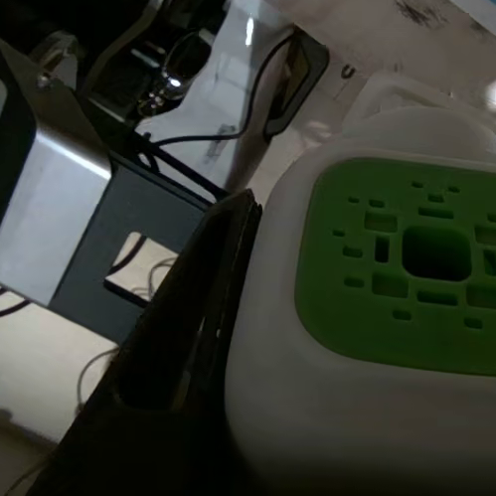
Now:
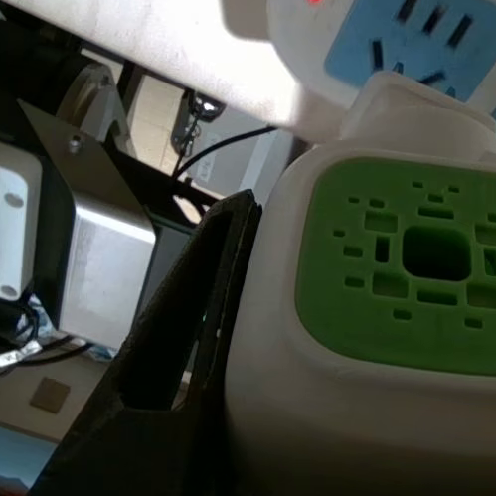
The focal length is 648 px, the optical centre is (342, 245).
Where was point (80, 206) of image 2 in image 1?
[40, 133]
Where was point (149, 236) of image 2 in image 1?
[105, 172]
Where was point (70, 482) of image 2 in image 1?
on the gripper
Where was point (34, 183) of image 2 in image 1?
out of view
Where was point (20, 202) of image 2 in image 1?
out of view
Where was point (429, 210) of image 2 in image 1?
on the gripper
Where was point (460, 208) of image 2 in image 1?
on the gripper
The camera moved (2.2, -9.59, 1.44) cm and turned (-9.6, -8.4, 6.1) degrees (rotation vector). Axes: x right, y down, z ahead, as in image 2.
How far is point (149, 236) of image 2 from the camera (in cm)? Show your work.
Match in image 1: (105, 172)
Lens distortion: small
Corrected for the turn = (105, 172) rotated by (9.6, 8.4, -6.1) degrees = (191, 85)
Shift in y = 85 - 236 = -151 px
Pixels from centre = 85 - 245 = -160 px
Depth = (focal length * move down - pixels from centre * move ahead) / shift = (648 * (-9.59) - (-160) * 1.44) / (-151) = (-6214.32 - (-230.4)) / (-151) = -5983.92 / (-151) = 39.6 cm
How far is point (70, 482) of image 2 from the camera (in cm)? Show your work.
Match in image 1: it moves with the camera, so can't triangulate
Estimated depth ≈ 6.9 cm
